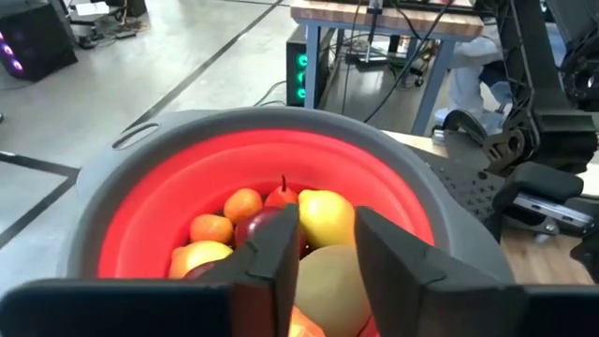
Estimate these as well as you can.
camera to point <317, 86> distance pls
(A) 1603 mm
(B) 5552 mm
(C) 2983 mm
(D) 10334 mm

A

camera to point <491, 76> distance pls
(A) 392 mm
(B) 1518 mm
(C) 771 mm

B

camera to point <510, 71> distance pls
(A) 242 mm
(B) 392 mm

B

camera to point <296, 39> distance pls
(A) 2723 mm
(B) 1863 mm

B

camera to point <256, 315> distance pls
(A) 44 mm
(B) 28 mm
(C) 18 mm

A

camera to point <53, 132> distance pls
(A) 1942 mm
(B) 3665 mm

A

